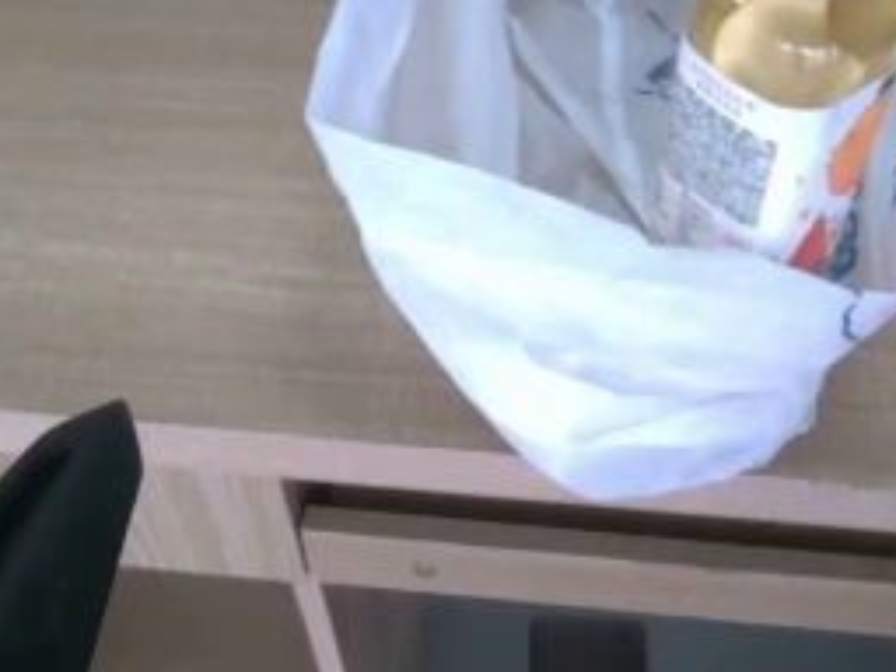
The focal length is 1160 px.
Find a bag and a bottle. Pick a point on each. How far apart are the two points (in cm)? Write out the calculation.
Bag: at (638, 351), depth ~ 37.8 cm
Bottle: at (803, 12), depth ~ 33.2 cm
Offset in the image plane ~ 10.2 cm
Depth offset = 37.8 - 33.2 = 4.6 cm
Straight-line distance = sqrt(offset in the image plane**2 + depth offset**2) = sqrt(10.2**2 + 4.6**2) = 11.2 cm
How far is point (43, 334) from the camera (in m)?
0.45
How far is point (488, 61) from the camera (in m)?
0.49
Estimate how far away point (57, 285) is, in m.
0.46
